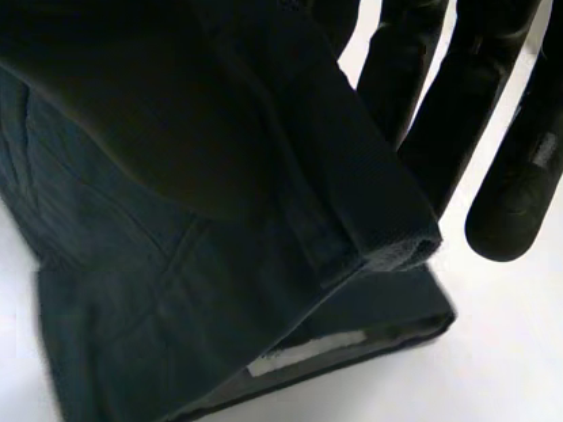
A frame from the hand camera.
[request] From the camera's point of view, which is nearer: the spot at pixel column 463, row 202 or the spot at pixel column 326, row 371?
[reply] spot at pixel column 326, row 371
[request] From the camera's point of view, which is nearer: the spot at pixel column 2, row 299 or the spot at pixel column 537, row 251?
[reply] spot at pixel column 2, row 299
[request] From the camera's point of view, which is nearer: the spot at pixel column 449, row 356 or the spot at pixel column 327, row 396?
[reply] spot at pixel column 327, row 396
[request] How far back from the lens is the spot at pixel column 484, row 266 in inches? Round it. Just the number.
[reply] 15
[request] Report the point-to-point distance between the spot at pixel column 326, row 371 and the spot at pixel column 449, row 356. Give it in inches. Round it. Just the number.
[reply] 3
